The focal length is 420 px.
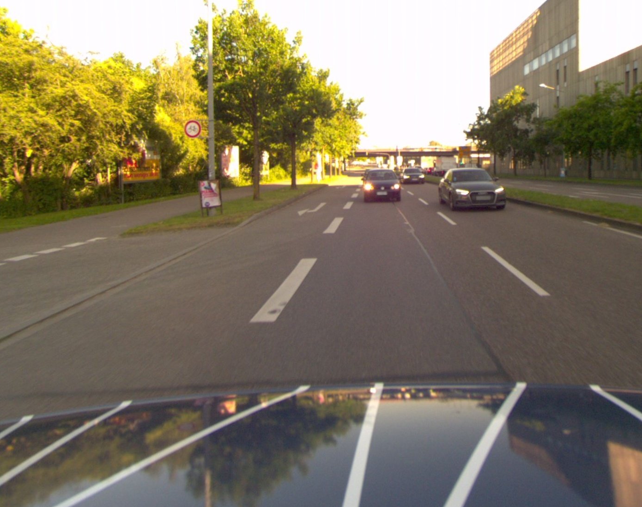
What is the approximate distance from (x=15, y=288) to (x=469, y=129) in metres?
74.7

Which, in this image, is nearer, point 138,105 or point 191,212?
point 191,212

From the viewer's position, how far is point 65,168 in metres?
20.7

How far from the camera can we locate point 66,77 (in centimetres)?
1731

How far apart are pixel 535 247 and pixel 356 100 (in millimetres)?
39690

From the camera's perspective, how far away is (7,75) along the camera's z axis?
17.1 meters

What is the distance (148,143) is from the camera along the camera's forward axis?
26142 millimetres

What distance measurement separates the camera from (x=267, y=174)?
160 feet

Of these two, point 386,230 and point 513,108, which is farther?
point 513,108

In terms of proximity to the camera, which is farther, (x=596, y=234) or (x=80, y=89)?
(x=80, y=89)

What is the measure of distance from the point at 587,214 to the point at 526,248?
150 inches

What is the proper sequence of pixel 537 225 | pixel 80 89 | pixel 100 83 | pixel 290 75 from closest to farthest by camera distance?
pixel 537 225 → pixel 80 89 → pixel 290 75 → pixel 100 83

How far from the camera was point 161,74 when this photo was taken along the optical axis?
43958 millimetres

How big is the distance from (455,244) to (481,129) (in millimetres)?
62986

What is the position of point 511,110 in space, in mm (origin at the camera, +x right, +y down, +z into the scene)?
(25160, -18586, 50348)

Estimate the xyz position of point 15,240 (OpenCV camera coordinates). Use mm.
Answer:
(-7429, -461, 11738)

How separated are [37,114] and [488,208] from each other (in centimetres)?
1661

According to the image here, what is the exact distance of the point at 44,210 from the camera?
769 inches

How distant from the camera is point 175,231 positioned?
12086 mm

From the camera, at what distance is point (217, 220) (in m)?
13.9

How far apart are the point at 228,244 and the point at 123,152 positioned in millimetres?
14942

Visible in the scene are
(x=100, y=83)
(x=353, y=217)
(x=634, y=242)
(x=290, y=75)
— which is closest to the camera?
(x=634, y=242)

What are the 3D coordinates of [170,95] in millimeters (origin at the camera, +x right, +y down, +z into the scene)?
(-14699, -15729, 41926)
